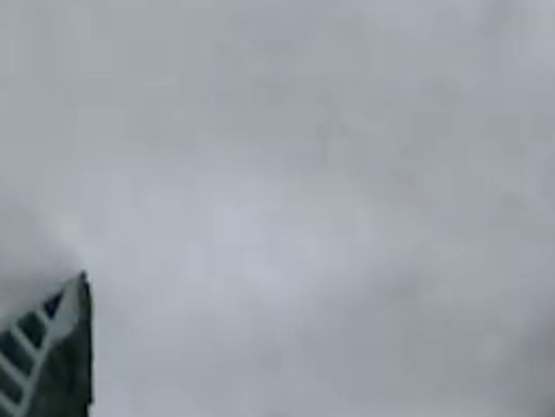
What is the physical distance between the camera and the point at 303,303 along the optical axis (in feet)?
0.417

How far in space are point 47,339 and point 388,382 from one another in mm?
50

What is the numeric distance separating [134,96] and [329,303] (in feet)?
0.128

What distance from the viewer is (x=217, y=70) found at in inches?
4.27

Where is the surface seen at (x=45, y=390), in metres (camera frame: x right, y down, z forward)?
(-0.025, 0.020, 0.104)

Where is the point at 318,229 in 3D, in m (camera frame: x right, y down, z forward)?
(0.005, 0.003, 0.122)

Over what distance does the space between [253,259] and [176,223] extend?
1.1 centimetres

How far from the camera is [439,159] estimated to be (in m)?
0.119

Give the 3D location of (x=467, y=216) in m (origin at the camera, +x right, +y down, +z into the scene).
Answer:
(0.023, 0.001, 0.123)

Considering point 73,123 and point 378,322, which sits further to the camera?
point 378,322

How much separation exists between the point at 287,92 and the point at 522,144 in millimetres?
29

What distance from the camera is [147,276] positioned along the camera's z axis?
0.400 ft

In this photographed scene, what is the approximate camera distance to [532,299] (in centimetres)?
13.1

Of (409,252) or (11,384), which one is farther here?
(409,252)

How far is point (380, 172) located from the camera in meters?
0.118

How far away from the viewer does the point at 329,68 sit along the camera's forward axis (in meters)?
0.110

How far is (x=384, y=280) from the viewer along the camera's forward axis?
127 mm

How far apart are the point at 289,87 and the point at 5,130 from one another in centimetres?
3.4

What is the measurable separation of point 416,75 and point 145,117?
0.032 meters

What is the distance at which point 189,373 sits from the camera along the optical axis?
13.1cm
